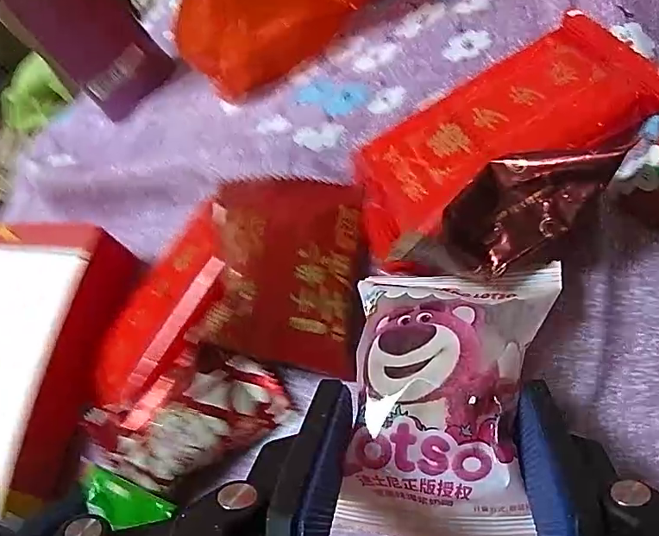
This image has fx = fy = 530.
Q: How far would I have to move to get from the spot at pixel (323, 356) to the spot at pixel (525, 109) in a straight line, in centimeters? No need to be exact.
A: 10 cm
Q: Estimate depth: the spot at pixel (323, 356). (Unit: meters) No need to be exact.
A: 0.16 m
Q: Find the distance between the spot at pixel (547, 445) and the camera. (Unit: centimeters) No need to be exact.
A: 9 cm
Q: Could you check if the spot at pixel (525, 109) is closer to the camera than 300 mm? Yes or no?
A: yes
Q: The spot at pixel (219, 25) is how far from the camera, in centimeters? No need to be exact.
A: 25 cm
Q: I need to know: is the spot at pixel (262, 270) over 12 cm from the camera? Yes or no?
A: yes
